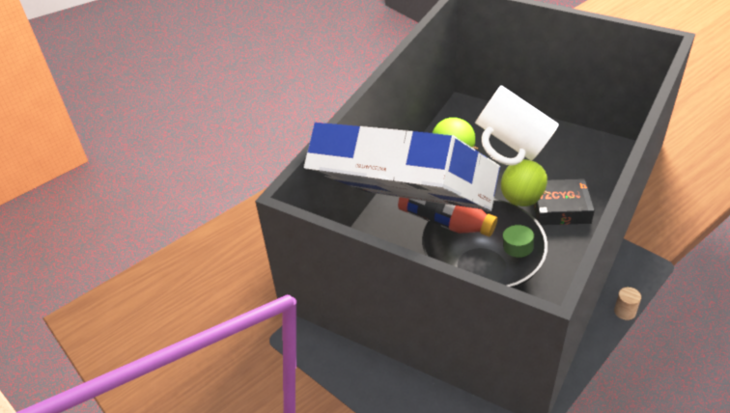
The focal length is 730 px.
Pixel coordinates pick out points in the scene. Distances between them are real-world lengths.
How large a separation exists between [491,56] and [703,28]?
1.733 ft

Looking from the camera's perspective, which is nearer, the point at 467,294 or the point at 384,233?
the point at 467,294

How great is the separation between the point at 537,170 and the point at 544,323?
1.120 feet

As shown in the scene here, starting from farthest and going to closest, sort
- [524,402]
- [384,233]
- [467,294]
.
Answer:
[384,233]
[524,402]
[467,294]

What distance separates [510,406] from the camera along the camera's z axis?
0.923 m

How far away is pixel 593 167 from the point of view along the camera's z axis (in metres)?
1.235

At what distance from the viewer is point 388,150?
0.897 m

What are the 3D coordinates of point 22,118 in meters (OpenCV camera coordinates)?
(-1.175, -0.303, 2.481)

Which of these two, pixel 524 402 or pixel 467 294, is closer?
pixel 467 294

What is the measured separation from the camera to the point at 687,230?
1.130 meters

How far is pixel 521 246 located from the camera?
1.046 metres

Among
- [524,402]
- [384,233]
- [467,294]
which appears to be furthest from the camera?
[384,233]

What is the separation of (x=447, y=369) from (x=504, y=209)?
285 mm

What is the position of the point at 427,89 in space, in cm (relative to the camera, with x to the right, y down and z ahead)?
(10.9, -20.5, 127.5)

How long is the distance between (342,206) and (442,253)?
0.167 m

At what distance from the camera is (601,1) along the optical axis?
5.320 feet

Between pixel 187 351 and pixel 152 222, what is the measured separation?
6.699 feet

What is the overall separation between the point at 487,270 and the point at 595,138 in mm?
371

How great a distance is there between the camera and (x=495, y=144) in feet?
4.238

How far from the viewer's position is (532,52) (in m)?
1.265

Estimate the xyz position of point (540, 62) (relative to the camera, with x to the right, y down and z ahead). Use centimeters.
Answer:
(30.4, -25.1, 127.0)

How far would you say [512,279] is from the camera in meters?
1.065
